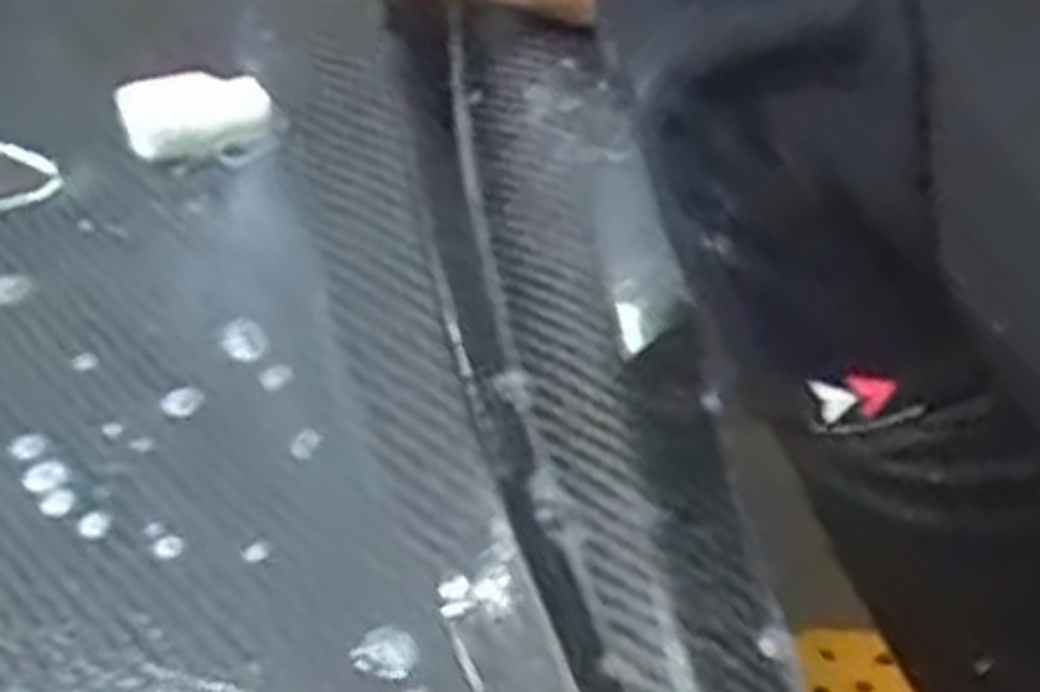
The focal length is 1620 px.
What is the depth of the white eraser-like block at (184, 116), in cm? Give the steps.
Endpoints: (121, 125), (273, 101)
True size ≈ 5.3 cm
Size in the image = √((273 - 121)² + (125 - 101)²) = 154 px
Depth = focal length × true size / size in the image = 1620 × 5.3 / 154 = 55.8 cm
